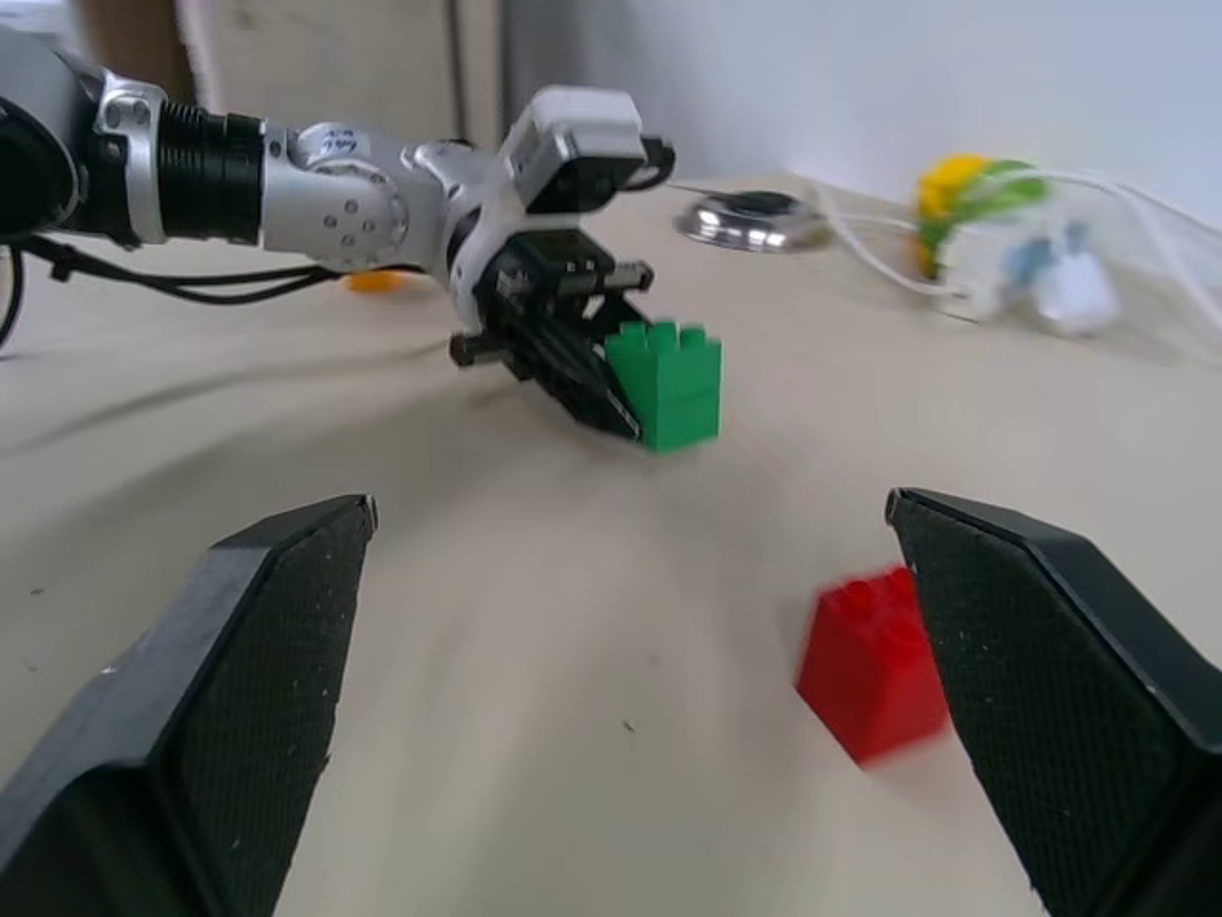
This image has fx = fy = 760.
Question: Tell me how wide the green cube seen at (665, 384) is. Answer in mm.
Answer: Around 44mm

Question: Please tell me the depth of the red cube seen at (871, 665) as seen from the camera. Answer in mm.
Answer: Around 194mm

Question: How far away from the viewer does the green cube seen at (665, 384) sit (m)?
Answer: Around 0.311m

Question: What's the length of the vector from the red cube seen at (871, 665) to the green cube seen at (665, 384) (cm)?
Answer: Around 15.0cm

